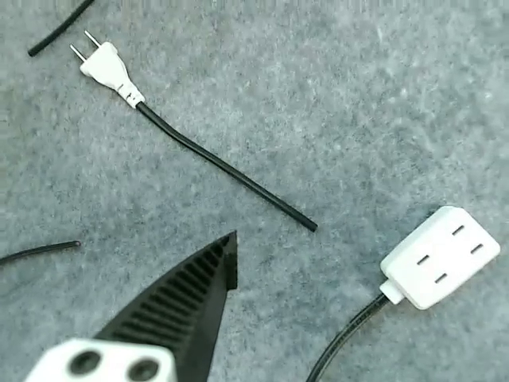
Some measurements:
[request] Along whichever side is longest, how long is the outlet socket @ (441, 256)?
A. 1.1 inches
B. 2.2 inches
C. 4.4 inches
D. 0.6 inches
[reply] B
